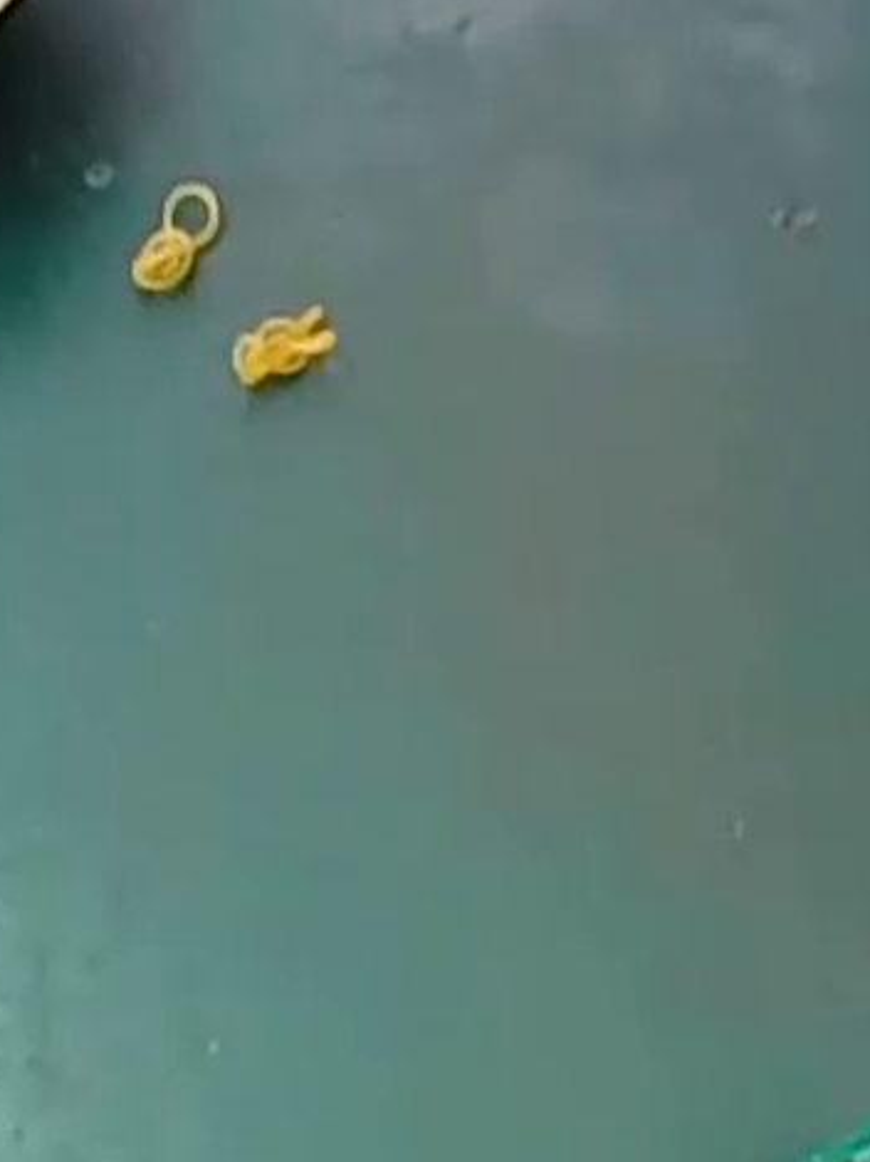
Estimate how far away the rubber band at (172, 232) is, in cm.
34.2
